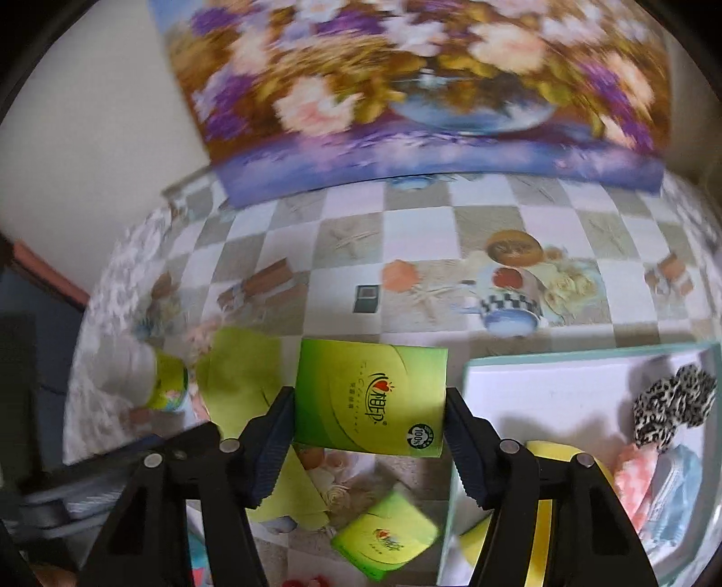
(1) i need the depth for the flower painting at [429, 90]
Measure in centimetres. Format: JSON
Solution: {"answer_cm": 18.7}
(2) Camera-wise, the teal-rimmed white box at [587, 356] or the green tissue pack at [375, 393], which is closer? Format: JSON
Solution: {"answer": "green tissue pack"}
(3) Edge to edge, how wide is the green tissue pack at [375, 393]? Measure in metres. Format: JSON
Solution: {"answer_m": 0.061}
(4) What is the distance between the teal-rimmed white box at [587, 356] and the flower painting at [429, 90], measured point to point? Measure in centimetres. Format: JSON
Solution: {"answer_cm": 25.6}
